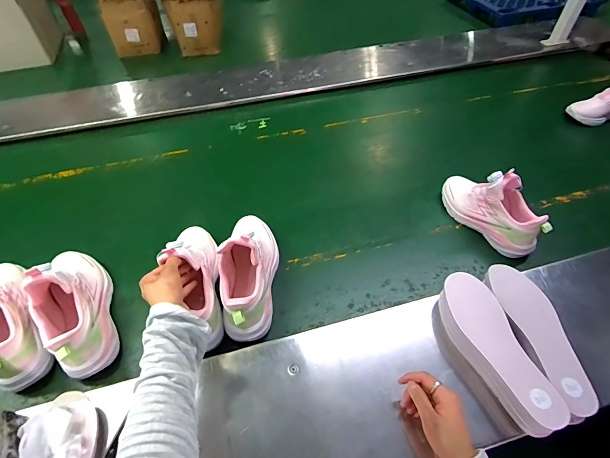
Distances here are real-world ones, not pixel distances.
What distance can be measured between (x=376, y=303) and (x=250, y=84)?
0.848 metres

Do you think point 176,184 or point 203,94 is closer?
point 176,184

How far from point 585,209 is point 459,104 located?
22.12 inches

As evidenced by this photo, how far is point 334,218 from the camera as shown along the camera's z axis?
805 millimetres

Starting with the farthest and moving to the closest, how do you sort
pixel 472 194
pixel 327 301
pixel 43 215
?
pixel 43 215 > pixel 472 194 > pixel 327 301

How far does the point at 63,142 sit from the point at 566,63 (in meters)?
1.699

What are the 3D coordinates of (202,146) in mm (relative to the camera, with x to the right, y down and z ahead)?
(-294, -237, 983)

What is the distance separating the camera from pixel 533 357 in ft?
1.670

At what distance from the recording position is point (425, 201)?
0.794 meters

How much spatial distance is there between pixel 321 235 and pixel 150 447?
0.504 meters

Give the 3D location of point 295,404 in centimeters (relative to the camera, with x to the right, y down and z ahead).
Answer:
(-1.4, 26.3, 51.5)

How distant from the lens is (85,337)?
54.8 centimetres

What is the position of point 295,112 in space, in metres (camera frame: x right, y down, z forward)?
(-0.030, -0.361, 1.059)

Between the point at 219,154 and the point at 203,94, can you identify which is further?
the point at 203,94

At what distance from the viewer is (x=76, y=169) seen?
36.58 inches

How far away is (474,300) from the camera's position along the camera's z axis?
0.560 m

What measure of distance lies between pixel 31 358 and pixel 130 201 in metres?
0.433

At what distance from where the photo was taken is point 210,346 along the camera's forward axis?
0.592m

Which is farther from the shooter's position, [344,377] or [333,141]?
[333,141]

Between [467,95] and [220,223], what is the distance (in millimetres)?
988

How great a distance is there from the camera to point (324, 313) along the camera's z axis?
2.110 feet

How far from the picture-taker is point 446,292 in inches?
22.77

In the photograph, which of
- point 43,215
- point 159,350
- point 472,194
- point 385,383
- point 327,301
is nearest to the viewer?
point 159,350
